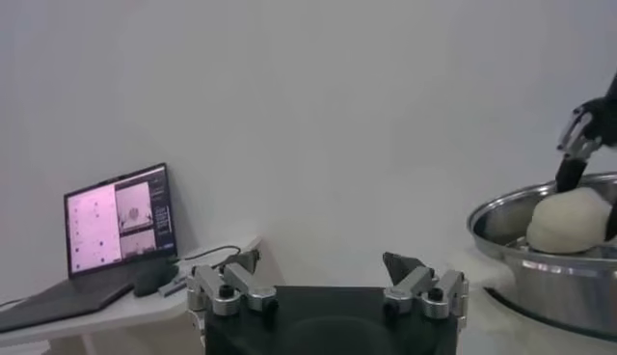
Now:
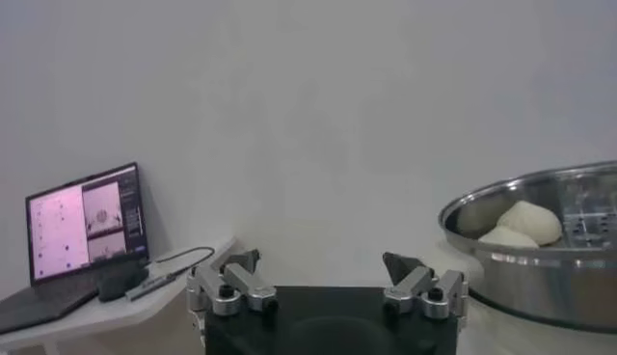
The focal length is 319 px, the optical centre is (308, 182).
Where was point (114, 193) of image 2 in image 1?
[144, 192]
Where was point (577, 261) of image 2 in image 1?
[615, 272]
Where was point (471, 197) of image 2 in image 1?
[500, 201]
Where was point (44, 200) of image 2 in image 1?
[81, 197]
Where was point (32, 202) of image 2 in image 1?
[69, 199]
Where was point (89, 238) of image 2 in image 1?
[121, 235]
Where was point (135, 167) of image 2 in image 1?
[164, 167]
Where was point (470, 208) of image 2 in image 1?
[499, 213]
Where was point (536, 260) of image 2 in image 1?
[570, 270]
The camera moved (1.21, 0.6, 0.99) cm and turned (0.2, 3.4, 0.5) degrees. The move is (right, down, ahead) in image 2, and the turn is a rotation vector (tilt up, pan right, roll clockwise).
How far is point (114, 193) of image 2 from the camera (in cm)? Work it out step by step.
In image 1: (144, 192)
Lens distortion: small
Corrected for the turn = (144, 192) rotated by (-0.2, -3.4, -0.5) degrees = (119, 195)
Shift in x = 119 - 114 = 5 px, too small to triangulate
Depth by eye ~ 83.5 cm
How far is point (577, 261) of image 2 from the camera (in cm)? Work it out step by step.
In image 1: (615, 272)
Lens distortion: small
Corrected for the turn = (615, 272) rotated by (-0.2, -3.4, -0.5) degrees = (581, 266)
Shift in y = 266 - 261 = 5 px, too small to triangulate
Depth by eye ~ 25.3 cm
